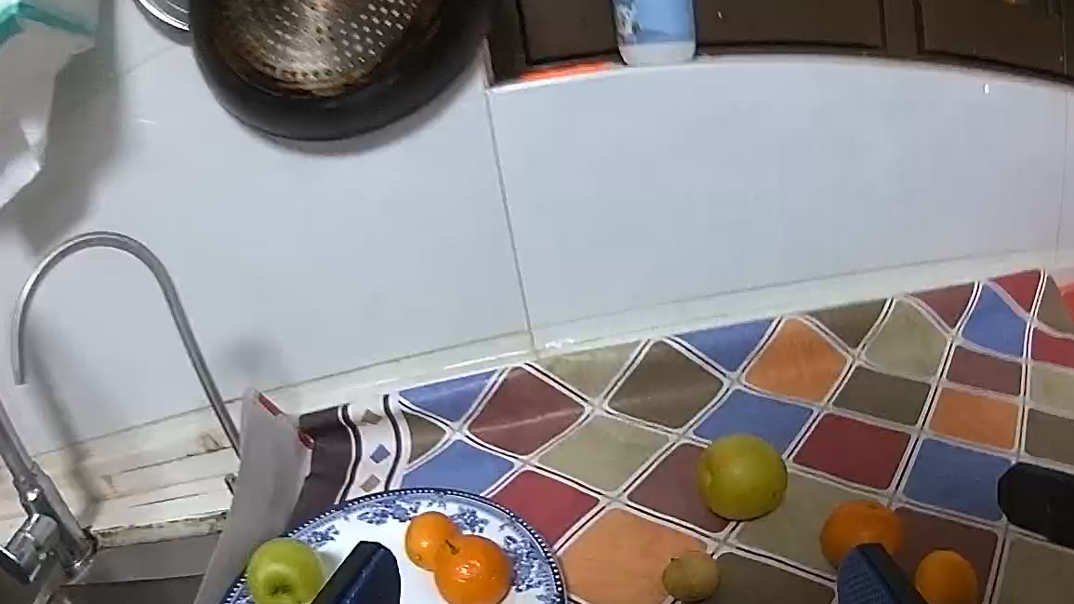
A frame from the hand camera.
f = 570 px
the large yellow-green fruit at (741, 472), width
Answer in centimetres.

5 cm

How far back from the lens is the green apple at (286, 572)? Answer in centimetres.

26 cm

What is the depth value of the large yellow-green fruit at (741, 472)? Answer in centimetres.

30 cm

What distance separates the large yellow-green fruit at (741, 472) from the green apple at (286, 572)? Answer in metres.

0.26 m

